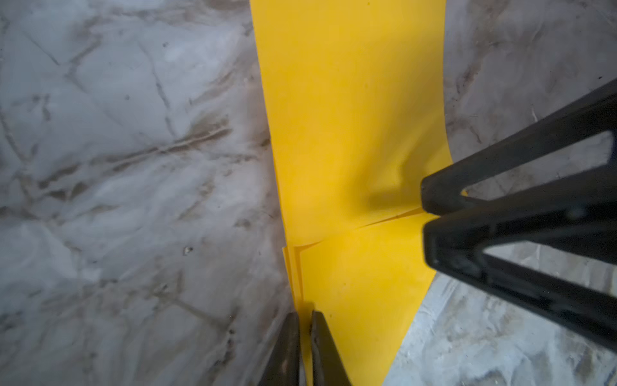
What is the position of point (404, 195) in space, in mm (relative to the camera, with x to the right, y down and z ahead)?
(51, -4, 110)

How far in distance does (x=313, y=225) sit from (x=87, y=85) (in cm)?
11.4

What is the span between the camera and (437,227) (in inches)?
2.57

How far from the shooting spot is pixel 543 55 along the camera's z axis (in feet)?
0.447

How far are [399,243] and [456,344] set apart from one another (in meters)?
0.056

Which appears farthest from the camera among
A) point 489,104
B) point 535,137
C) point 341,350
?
point 489,104

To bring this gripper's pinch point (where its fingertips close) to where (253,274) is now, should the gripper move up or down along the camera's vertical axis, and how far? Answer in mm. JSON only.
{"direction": "up", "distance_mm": 21}

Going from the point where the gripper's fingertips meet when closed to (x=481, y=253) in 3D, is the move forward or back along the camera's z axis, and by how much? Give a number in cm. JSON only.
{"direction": "back", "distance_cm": 3.2}

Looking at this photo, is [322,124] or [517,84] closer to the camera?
[322,124]

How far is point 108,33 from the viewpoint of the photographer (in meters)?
0.097

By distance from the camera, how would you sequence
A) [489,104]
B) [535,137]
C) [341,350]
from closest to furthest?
[535,137] < [341,350] < [489,104]

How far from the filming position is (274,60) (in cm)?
10.5

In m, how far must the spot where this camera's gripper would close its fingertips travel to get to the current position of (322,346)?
0.024

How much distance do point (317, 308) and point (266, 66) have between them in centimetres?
10.9

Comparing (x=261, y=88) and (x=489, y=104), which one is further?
(x=489, y=104)

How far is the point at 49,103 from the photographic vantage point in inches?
3.58

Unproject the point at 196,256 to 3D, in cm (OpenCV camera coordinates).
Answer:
(-4.6, 2.2, 9.4)

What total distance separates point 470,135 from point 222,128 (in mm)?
134

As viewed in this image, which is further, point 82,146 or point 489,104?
point 489,104

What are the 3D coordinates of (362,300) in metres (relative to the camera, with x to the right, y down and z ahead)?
(0.027, 0.043, 0.102)

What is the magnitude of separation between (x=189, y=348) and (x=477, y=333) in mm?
139

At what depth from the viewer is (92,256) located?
0.288 feet

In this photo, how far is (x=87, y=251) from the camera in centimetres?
8.8

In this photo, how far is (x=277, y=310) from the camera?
9.7 cm

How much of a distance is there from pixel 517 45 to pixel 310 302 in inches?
7.41

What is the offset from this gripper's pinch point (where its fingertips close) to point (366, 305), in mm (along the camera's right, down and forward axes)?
(30, -6, 8)

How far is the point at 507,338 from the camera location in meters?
0.113
